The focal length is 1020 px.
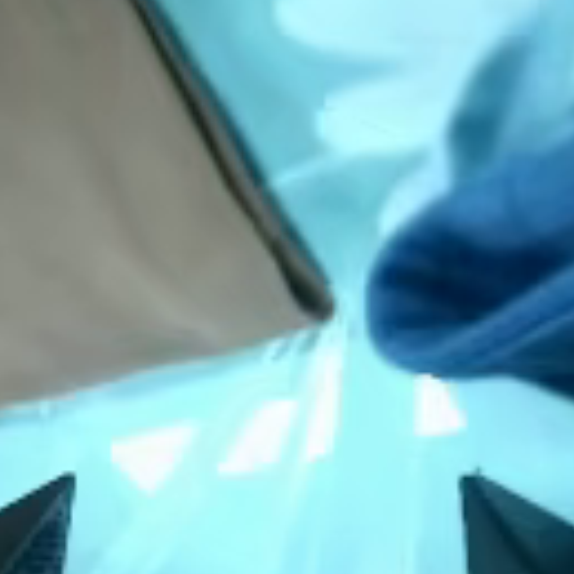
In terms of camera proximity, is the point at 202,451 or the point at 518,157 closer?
the point at 518,157

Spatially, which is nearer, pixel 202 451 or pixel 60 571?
pixel 60 571

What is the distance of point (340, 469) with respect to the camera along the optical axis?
0.800ft

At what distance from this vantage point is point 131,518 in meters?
0.290

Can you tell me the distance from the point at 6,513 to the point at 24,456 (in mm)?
127

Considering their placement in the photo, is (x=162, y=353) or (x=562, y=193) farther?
(x=162, y=353)

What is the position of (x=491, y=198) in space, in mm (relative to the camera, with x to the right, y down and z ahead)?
(37, -16, 185)

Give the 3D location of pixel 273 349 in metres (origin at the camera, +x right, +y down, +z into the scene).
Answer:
(-0.003, 0.014, 0.229)

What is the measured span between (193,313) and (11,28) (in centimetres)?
7.3

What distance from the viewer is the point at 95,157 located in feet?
0.716

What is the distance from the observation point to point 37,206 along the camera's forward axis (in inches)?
9.18

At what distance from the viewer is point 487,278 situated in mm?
197

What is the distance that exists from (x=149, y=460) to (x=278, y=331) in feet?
0.224

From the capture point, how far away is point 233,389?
0.793 feet

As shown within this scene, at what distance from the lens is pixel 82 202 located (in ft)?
0.745

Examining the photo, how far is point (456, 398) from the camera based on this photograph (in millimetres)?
218

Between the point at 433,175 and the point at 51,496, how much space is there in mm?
90

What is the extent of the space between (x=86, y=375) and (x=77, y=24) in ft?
0.317

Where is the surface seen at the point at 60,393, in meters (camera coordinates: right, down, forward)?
(-0.060, 0.029, 0.270)

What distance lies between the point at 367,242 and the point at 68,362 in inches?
3.80

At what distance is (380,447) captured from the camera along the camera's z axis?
0.768ft
